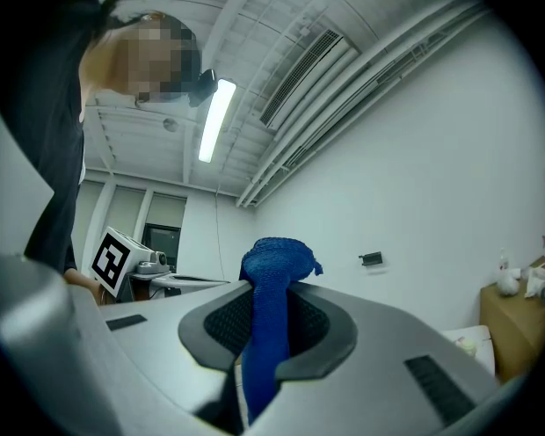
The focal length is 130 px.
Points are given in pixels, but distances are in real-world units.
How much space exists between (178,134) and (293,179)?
191.0cm

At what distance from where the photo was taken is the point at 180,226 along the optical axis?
7.390 ft

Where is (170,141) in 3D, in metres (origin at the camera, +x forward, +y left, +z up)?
(1.569, 1.559, 1.176)

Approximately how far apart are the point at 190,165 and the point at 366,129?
256.7 cm

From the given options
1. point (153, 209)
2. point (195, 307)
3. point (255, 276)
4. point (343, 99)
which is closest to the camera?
point (195, 307)

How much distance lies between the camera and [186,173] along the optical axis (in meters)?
2.05

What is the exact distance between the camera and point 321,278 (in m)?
1.37

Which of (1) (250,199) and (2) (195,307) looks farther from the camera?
(1) (250,199)

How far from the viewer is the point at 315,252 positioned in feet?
4.97

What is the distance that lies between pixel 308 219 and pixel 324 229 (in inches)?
12.13

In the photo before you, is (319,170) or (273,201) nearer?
(319,170)

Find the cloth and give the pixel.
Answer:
(273, 290)

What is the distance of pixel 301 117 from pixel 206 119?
109.4 cm

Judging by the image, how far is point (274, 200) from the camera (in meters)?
2.48

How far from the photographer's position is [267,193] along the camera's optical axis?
2.61m

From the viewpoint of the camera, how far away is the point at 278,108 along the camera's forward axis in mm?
1186

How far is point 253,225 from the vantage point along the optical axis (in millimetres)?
2972

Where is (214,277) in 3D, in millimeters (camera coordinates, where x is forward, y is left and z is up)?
(2147, 1038, -1059)
